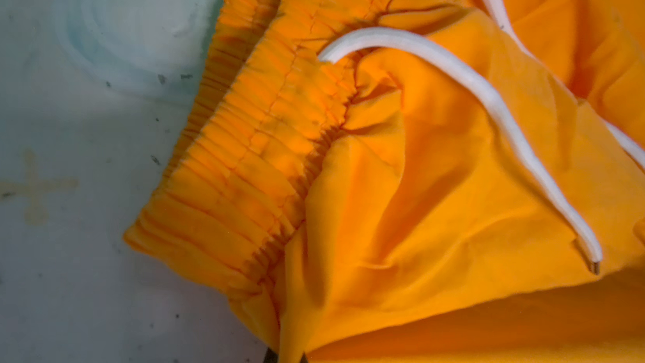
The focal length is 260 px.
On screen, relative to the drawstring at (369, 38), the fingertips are lower.
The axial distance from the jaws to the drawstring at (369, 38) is 6cm.
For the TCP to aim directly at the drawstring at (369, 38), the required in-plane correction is 4cm to the right and 9cm up.
